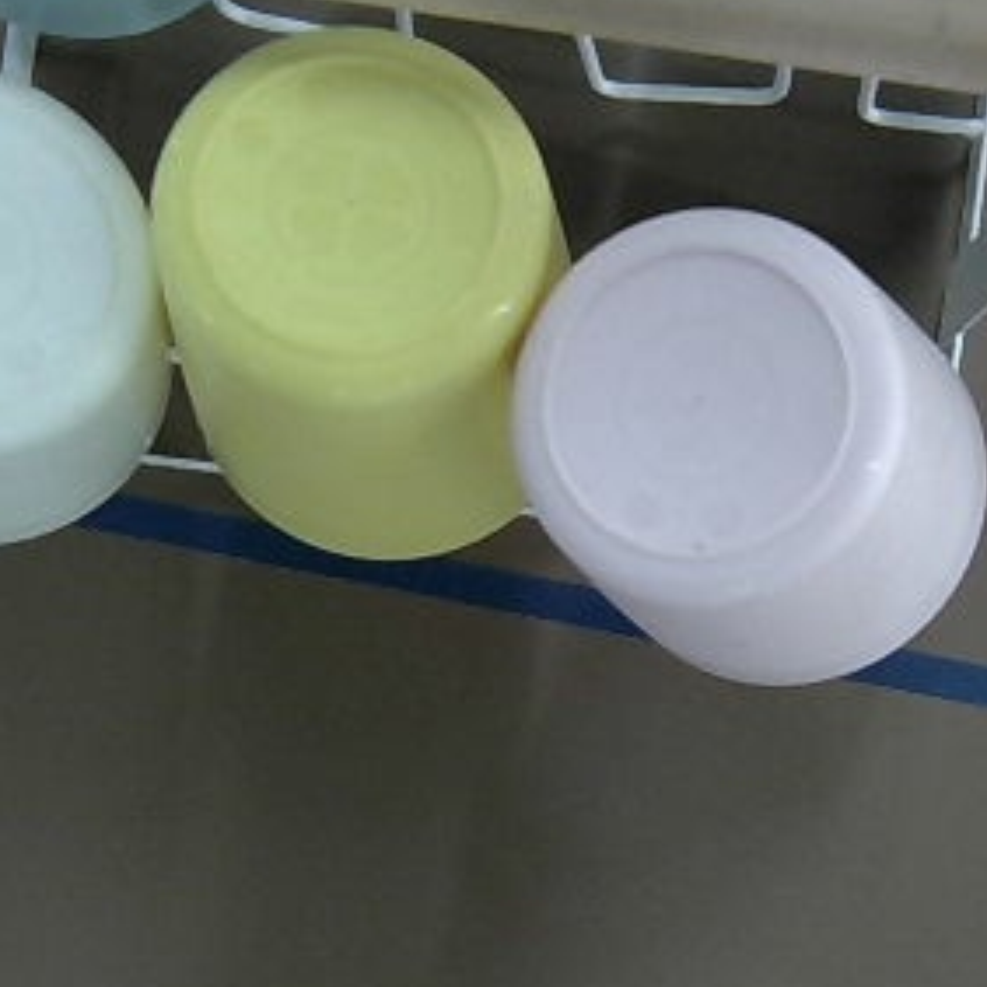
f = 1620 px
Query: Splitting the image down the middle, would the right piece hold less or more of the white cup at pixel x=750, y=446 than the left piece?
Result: More
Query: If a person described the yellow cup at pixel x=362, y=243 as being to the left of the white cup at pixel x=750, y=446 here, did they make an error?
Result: No
